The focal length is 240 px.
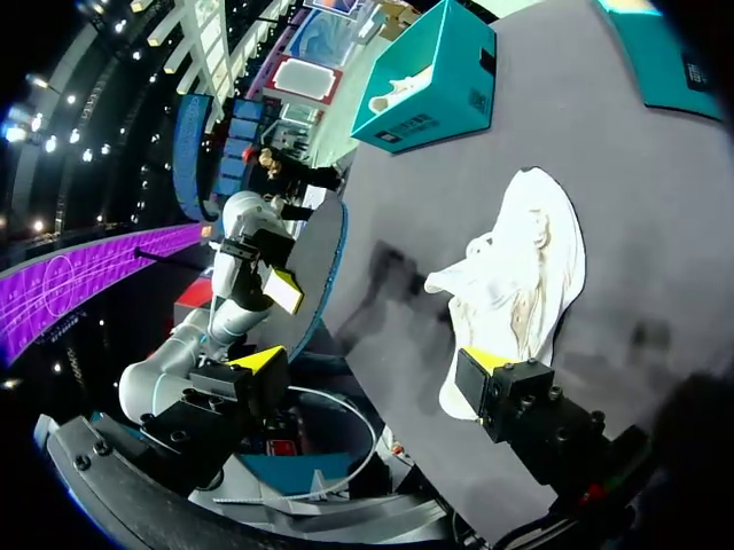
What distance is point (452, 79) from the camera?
28.9 centimetres

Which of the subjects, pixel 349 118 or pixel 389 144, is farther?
pixel 349 118

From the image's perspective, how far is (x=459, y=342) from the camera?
24.1 centimetres

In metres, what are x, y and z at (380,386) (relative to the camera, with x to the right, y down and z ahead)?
(0.019, 0.281, 0.502)

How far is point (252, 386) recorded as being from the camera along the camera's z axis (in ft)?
0.234

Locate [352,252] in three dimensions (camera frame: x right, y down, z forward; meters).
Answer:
(-0.062, -0.035, 0.793)

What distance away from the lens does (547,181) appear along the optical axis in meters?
0.201

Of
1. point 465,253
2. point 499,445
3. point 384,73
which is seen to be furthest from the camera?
point 384,73

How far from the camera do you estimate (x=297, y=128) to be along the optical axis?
6.384 m

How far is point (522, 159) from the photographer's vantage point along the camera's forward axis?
0.924 feet

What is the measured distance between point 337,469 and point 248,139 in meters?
7.776

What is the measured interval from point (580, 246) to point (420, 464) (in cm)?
43.7

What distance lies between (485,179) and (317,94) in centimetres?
772.7

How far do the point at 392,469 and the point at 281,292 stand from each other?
0.901m

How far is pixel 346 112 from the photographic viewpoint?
174.04 inches

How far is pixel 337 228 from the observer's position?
0.603 feet

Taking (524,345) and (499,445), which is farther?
(499,445)
